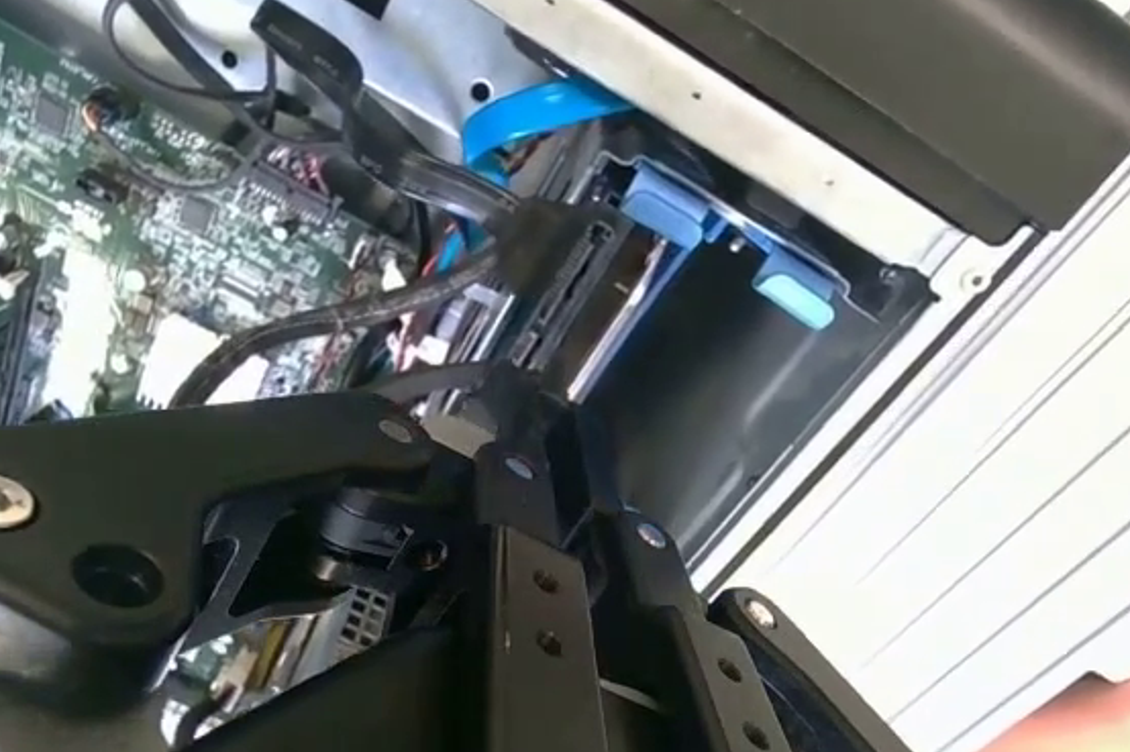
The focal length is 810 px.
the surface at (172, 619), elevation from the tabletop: 25.4 centimetres.
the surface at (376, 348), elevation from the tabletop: 4.8 centimetres.
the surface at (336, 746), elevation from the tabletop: 25.8 centimetres.
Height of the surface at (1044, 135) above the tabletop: 16.0 centimetres.
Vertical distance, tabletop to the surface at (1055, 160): 16.1 centimetres.
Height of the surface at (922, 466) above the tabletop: 0.0 centimetres.
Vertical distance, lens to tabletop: 30.4 centimetres.
